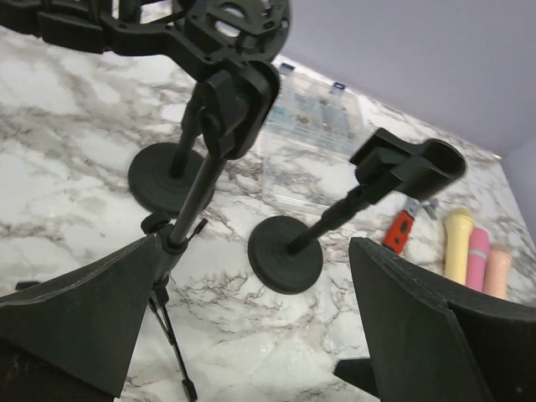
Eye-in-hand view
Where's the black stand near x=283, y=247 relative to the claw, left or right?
right

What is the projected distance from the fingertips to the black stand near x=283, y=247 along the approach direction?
15.4 centimetres

